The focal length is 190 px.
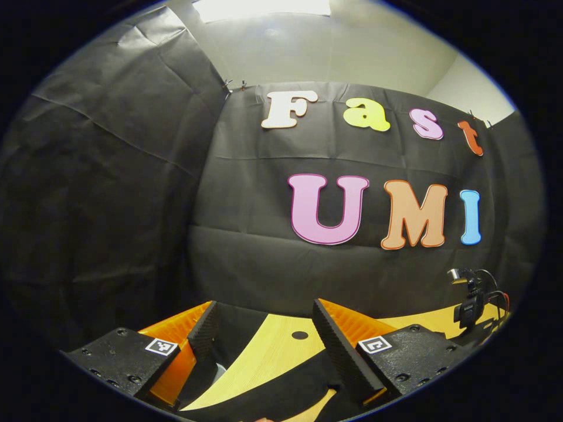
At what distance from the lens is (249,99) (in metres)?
0.899

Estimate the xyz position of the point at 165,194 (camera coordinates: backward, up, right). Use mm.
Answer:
(-537, 63, -388)

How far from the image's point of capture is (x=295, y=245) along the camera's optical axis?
0.699 m

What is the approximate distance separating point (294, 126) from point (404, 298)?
1019 millimetres

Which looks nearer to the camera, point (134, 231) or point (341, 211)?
point (134, 231)

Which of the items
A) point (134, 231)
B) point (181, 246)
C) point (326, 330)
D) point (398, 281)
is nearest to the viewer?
point (326, 330)

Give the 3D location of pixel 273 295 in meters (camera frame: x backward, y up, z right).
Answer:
(-0.678, -0.387, -0.026)

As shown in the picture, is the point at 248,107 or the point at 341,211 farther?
the point at 248,107

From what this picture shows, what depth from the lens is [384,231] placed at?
64.7 cm

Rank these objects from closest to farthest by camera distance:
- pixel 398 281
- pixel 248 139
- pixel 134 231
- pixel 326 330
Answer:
1. pixel 326 330
2. pixel 134 231
3. pixel 398 281
4. pixel 248 139

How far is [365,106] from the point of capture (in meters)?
0.749

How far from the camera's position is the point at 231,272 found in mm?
719

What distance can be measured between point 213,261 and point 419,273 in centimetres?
89.4

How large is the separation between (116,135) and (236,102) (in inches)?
32.47

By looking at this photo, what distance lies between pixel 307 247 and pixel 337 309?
1.888 feet

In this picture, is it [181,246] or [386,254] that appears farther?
[181,246]

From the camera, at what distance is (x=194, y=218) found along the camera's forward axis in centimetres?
78.8

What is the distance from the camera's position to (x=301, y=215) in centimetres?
72.7

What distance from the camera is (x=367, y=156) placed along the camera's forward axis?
714mm

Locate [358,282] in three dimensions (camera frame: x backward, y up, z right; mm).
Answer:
(-636, -313, 307)

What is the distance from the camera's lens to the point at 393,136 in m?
0.697

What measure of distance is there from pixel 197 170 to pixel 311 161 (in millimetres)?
506

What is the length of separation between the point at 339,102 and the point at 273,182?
61.2 centimetres
